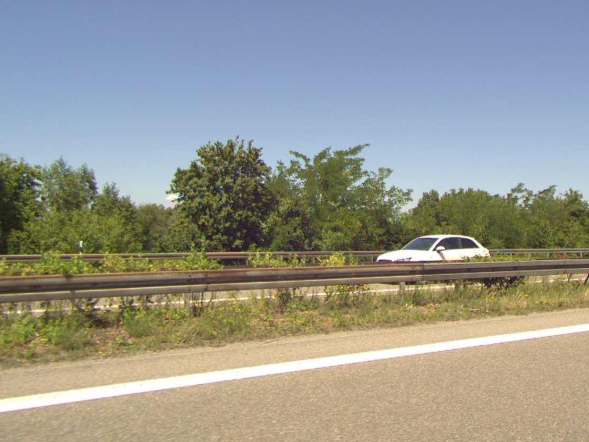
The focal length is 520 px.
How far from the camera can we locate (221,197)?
3139 centimetres

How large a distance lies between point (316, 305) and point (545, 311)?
3897 millimetres

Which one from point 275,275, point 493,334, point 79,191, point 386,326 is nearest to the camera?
point 493,334

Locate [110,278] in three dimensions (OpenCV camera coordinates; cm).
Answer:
(-240, 72, 706)

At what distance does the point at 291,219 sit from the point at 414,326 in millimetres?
23230

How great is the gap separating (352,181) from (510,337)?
2685 cm

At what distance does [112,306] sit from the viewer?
24.2ft

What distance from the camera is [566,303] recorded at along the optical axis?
961 cm

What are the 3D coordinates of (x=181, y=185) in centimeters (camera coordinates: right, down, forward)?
(-633, -195, 3018)

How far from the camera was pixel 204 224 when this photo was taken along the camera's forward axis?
30.0 metres

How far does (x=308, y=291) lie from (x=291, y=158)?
2899 cm

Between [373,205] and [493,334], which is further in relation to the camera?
[373,205]

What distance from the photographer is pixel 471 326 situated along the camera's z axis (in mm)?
7229

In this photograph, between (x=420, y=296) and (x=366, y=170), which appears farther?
(x=366, y=170)

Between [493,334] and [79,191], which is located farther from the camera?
[79,191]

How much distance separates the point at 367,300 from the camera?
9061mm

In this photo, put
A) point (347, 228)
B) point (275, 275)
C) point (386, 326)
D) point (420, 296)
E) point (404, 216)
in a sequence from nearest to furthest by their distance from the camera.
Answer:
point (386, 326) < point (275, 275) < point (420, 296) < point (347, 228) < point (404, 216)

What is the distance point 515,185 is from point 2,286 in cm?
4121

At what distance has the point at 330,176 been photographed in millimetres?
34972

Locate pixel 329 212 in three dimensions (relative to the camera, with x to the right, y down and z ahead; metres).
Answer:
(2.37, -0.55, 34.61)

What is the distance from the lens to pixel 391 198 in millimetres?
35030

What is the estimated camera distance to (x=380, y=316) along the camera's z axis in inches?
310

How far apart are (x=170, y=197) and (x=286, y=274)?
26222mm
